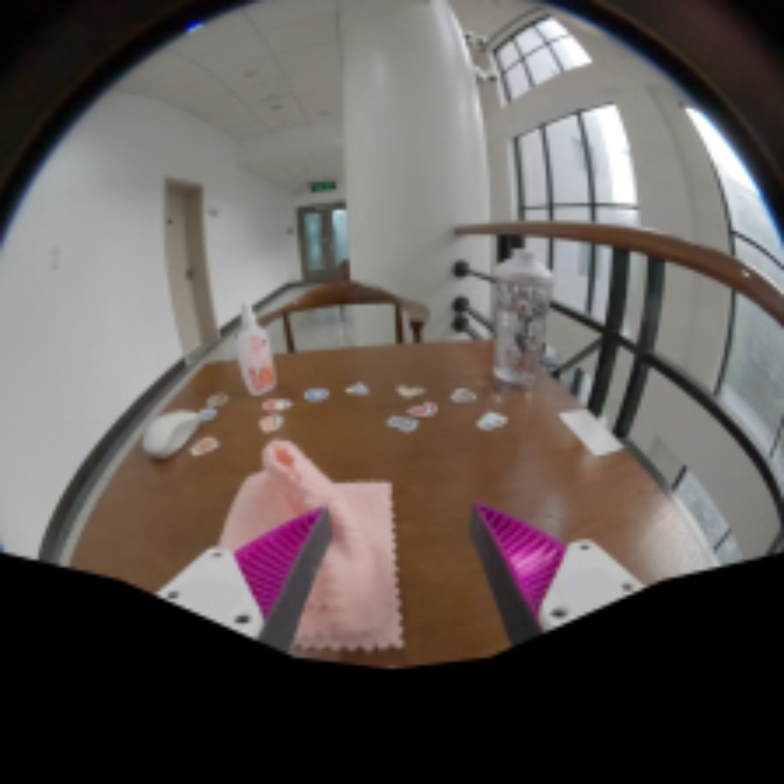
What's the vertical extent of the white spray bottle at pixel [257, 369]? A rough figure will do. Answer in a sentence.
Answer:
In this pose, the height of the white spray bottle at pixel [257, 369] is 13 cm.
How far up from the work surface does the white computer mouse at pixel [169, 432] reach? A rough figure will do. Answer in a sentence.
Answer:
In this pose, the height of the white computer mouse at pixel [169, 432] is 4 cm.
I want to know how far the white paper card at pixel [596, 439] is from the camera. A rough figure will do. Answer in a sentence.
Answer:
The distance from the camera to the white paper card at pixel [596, 439] is 32 cm.
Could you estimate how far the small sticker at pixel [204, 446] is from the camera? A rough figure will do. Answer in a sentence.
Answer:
The camera sees the small sticker at pixel [204, 446] at a depth of 35 cm.
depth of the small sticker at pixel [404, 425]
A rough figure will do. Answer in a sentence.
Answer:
Along the camera's viewing axis, the small sticker at pixel [404, 425] is 38 cm out.
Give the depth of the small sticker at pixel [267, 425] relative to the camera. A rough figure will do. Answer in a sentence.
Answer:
The camera sees the small sticker at pixel [267, 425] at a depth of 39 cm.
